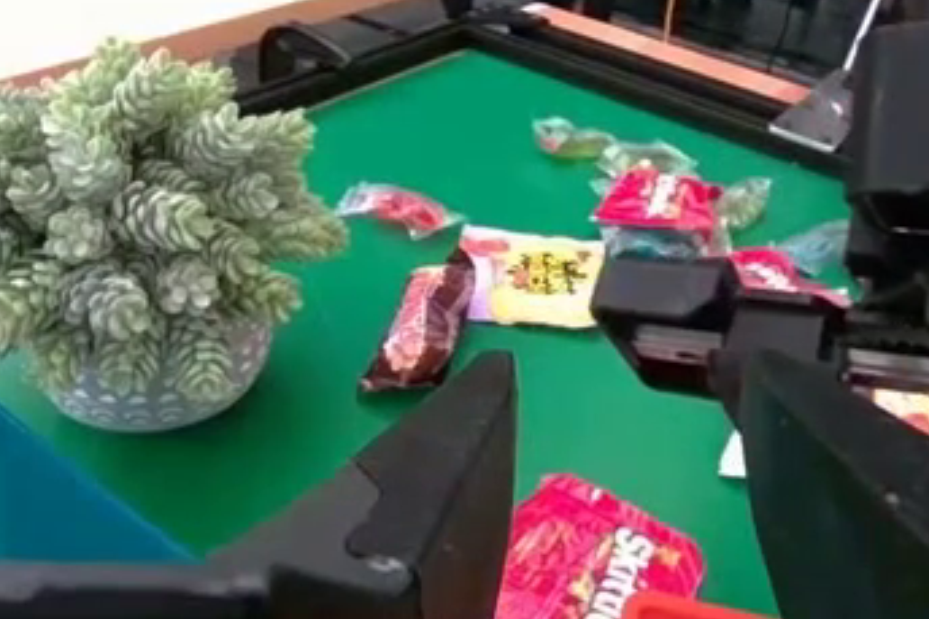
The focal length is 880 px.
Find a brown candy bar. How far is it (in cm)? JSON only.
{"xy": [419, 341], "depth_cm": 39.6}
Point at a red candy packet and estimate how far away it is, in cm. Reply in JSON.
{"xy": [595, 555], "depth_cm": 31.8}
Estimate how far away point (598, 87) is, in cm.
72.0
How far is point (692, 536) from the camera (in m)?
0.34
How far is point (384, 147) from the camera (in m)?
0.60
